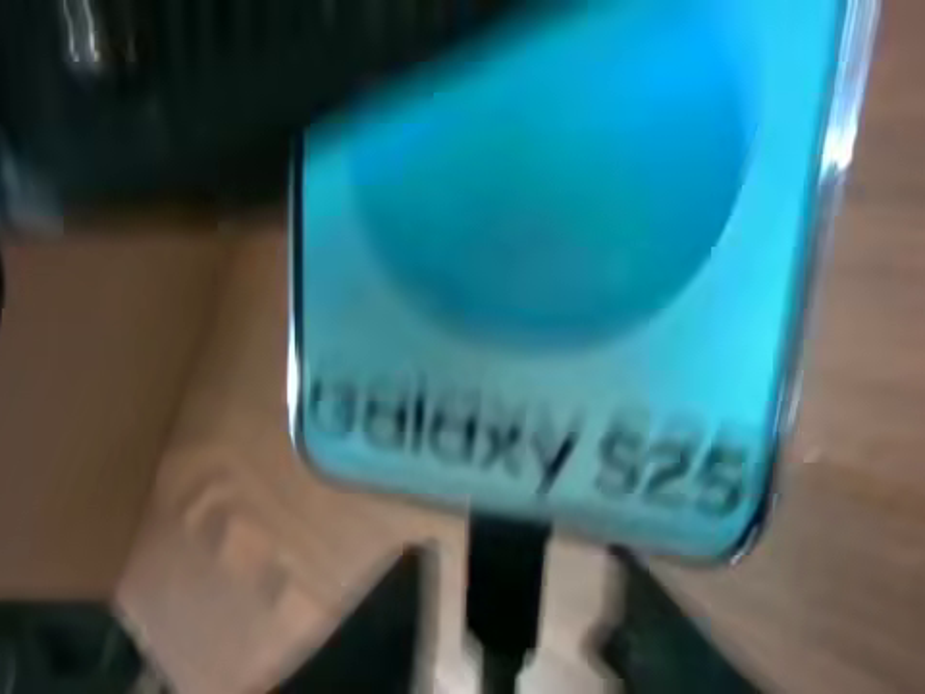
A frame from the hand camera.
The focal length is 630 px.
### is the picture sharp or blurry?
pretty blurry

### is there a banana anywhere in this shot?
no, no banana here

### teleop check: sideways distance from claw to the phone near <565, 251>? Answer in inches.
right: 0.2 inches

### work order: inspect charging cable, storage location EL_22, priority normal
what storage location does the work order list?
the work order lists storage location EL_22.

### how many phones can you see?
there's just one phone in view.

